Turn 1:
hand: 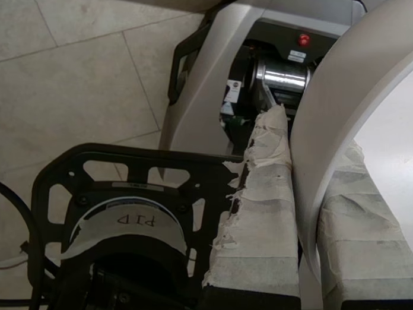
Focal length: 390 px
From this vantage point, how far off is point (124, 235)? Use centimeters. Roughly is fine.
26
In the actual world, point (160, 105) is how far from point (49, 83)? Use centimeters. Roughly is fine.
31
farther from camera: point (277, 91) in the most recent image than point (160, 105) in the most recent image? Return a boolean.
false
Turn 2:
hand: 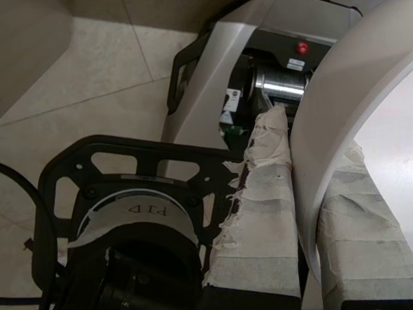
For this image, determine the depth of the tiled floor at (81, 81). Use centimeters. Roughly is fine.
119
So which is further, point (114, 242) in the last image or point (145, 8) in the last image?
point (145, 8) in the last image
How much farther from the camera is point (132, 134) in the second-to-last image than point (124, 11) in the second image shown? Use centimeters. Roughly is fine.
19
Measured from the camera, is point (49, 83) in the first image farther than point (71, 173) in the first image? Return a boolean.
true
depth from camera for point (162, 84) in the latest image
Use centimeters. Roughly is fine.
120
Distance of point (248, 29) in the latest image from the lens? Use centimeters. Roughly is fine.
90
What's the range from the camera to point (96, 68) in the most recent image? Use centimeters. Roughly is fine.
117
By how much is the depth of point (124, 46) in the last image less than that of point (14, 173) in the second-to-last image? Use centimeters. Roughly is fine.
19
